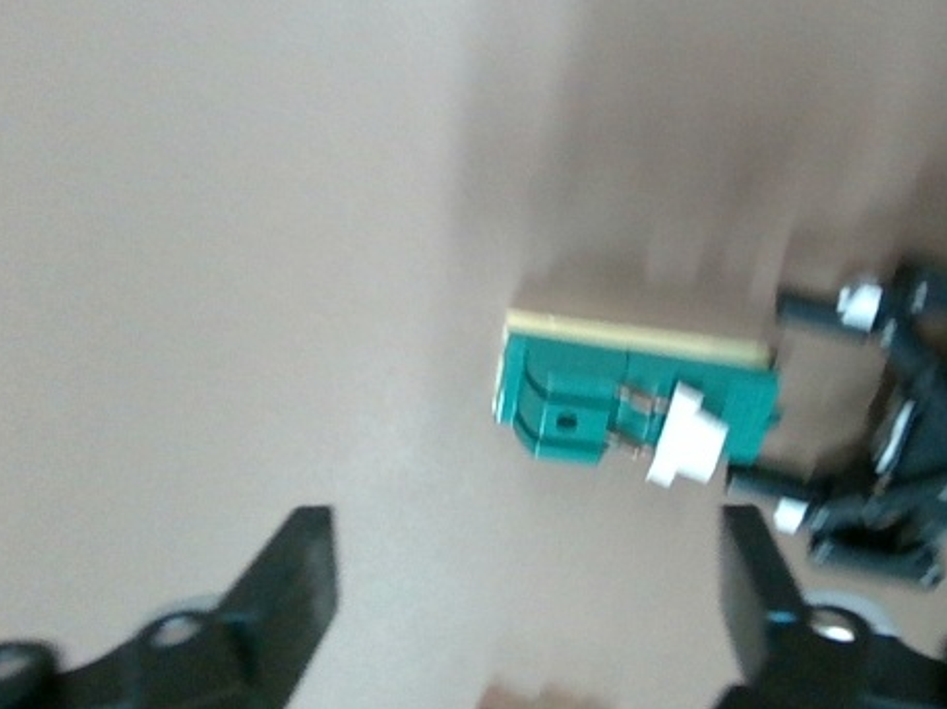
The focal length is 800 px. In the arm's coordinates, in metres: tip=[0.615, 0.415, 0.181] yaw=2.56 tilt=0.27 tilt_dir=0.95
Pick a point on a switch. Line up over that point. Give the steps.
Switch: at (631, 391)
Where the gripper would land: (549, 222)
Error right in the picture ~ 0.033 m
Error up in the picture ~ -0.060 m
Picture right, in the arm's axes = (cos(yaw), sin(yaw)) = (cos(2.56), sin(2.56)) = (-0.836, 0.549)
Picture up, in the arm's axes = (-sin(yaw), cos(yaw)) = (-0.549, -0.836)
Move = error right * picture right + error up * picture up = 0.033 * (-0.836, 0.549) + (-0.060) * (-0.549, -0.836) = (0.005, 0.068) m
Goal = tip + move = (0.615, 0.415) + (0.005, 0.068) = (0.620, 0.483) m
Distance to move = sqrt(0.005**2 + 0.068**2) = 0.068 m
Lined up before the move (within 0.02 m)? 0.068 >= 0.02, so no
